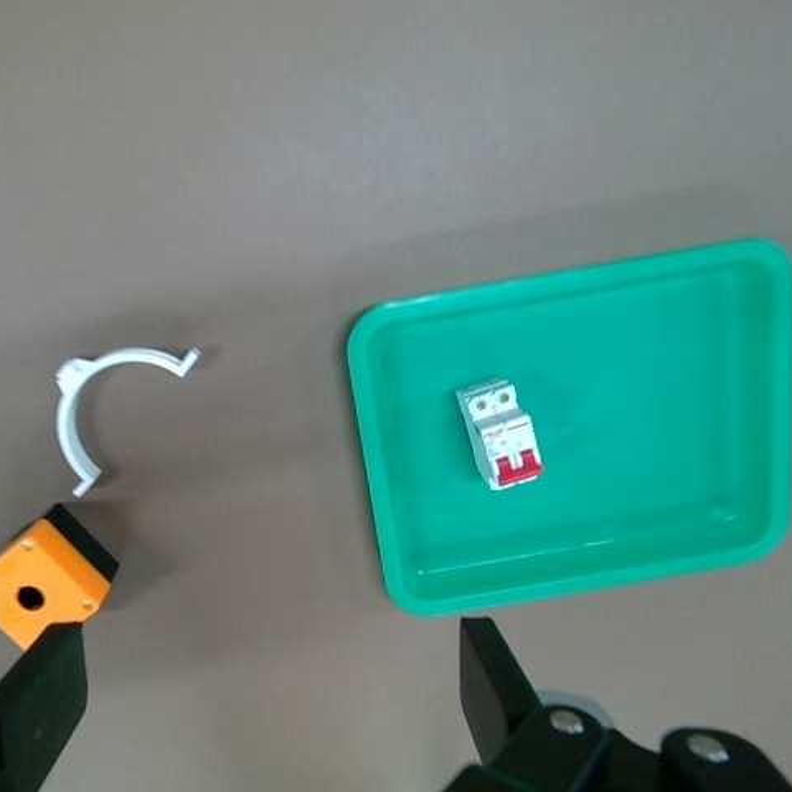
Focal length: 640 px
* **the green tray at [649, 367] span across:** 34 centimetres
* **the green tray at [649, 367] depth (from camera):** 51 centimetres
